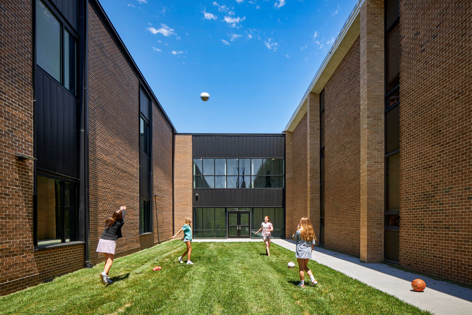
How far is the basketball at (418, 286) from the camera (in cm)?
665.6
